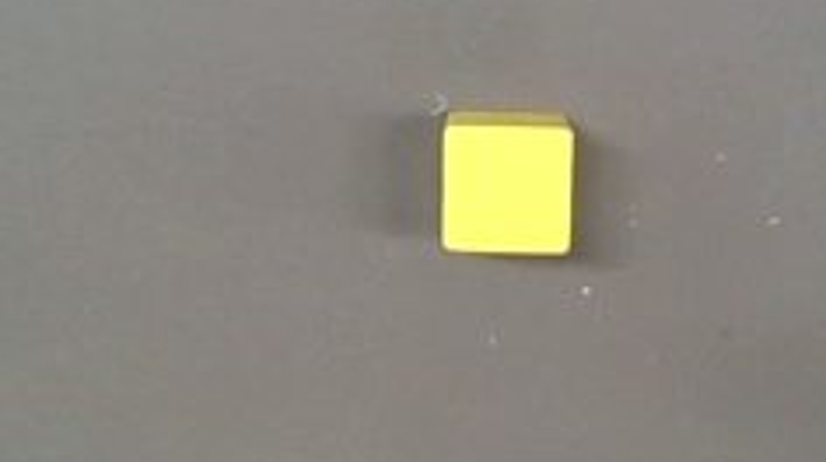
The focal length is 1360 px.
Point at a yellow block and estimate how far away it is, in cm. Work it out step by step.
Position in the image: (505, 162)
Edge pixels: (507, 113), (507, 253)
Apparent span = 253 - 113 = 140 px
True span: about 5.4 cm
Distance = focal length * true span / apparent span = 1360 * 5.4 / 140 = 52.5 cm
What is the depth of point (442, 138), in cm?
57.2
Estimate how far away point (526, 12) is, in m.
0.563
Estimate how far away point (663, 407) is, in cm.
58.4
